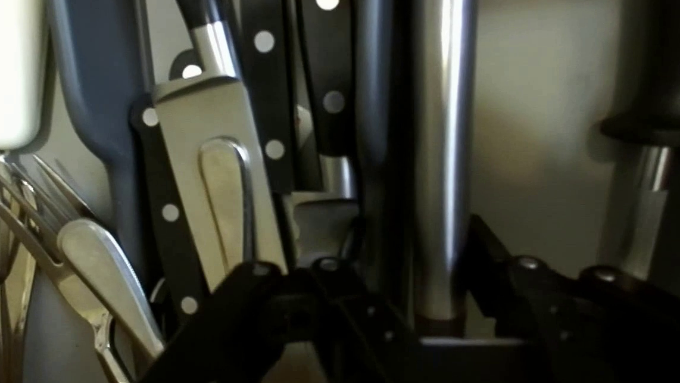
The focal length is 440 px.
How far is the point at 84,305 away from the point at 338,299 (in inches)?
6.20

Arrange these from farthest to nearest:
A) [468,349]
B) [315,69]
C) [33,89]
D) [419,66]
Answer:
[33,89] > [315,69] > [419,66] > [468,349]

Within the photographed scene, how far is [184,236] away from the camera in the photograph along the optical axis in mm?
176

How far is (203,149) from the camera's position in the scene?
0.165m

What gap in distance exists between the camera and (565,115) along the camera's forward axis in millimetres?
159

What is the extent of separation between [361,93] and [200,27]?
6.2 cm

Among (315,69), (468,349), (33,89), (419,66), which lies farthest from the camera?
(33,89)

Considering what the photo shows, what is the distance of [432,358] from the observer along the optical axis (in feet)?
0.264

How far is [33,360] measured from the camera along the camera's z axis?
226mm

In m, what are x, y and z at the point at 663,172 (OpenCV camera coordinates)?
(0.105, -0.006, 0.145)

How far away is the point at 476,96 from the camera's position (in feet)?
0.530

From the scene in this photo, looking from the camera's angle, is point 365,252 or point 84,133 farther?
point 84,133

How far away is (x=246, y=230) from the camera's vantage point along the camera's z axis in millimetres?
169

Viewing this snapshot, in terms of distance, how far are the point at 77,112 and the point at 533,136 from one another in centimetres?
16.6

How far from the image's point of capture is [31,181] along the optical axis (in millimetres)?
194

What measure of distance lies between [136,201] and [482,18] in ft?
0.508

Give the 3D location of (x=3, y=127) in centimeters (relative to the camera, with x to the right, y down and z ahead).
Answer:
(-13.8, -2.6, 17.6)

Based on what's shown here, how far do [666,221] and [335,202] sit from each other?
113 mm

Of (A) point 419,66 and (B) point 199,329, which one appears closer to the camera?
(B) point 199,329

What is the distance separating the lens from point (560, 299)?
0.102m

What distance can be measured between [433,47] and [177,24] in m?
0.107

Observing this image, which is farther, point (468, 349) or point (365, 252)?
point (365, 252)

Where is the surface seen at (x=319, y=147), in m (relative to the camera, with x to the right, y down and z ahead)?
(-0.008, -0.016, 0.160)
